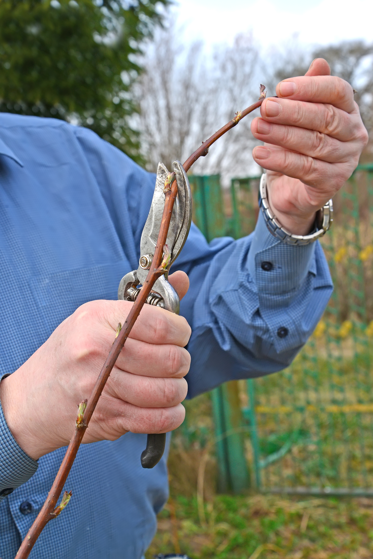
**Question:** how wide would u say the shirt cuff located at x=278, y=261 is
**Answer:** Around 6.5 cm

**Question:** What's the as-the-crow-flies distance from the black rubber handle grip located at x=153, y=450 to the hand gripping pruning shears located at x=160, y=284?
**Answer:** Around 10.5 cm

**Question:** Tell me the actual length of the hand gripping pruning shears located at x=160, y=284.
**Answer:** Around 19.4 cm

